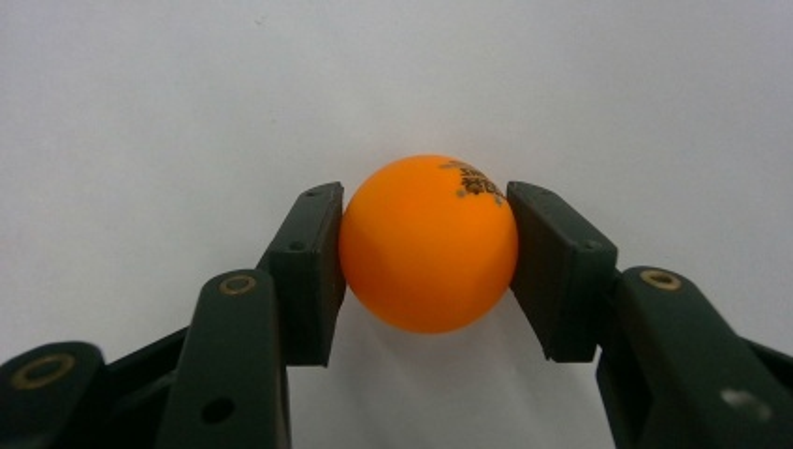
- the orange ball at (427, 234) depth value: 8 centimetres
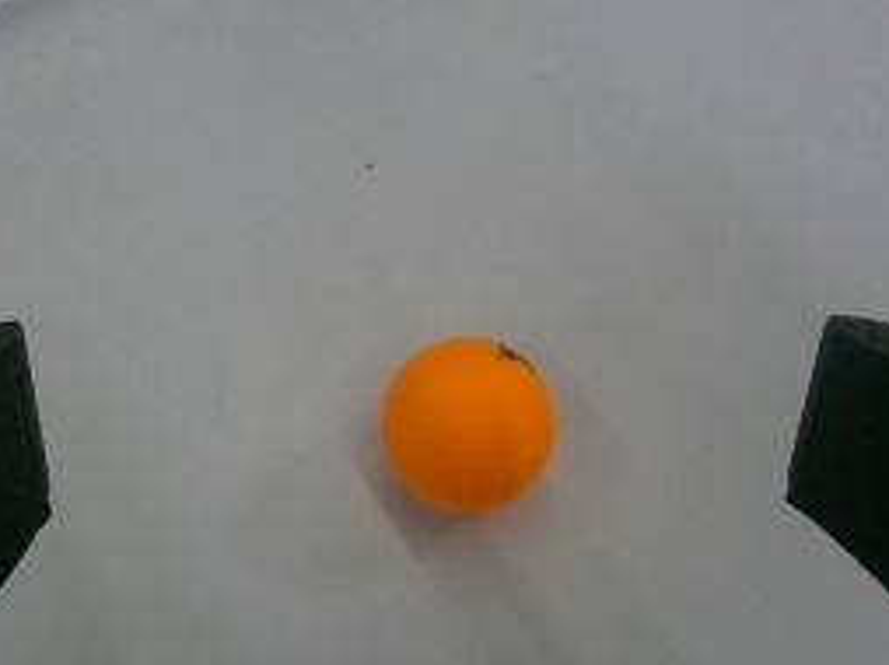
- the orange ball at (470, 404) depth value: 16 centimetres
